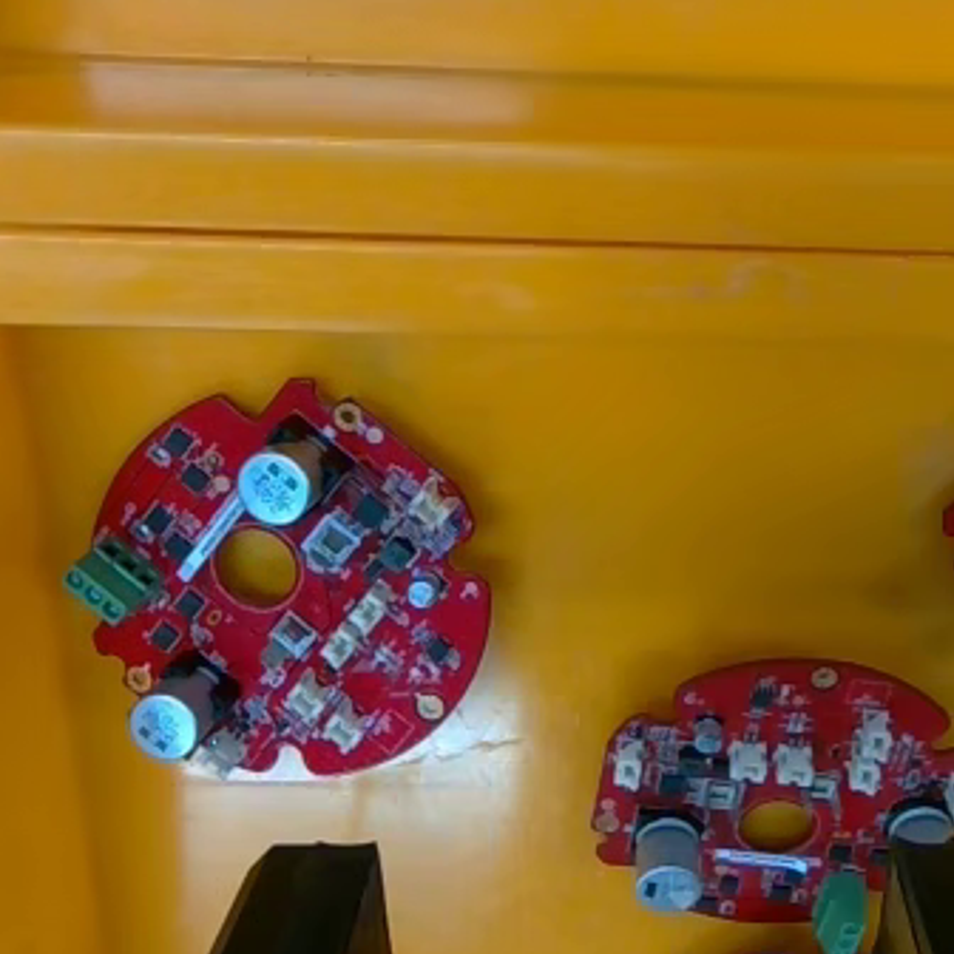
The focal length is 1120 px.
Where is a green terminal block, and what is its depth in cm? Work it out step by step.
Location: (114, 583)
Edge pixels: (86, 555), (138, 607)
Apparent size = √((138 - 86)² + (607 - 555)²) = 74 px
Real size ≈ 1.6 cm
Distance = focal length × real size / apparent size = 1120 × 1.6 / 74 = 24.2 cm
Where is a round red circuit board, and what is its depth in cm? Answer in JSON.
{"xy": [847, 748], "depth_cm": 26.2}
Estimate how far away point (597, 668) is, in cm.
26.9
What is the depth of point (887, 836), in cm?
27.7
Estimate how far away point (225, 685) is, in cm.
25.4
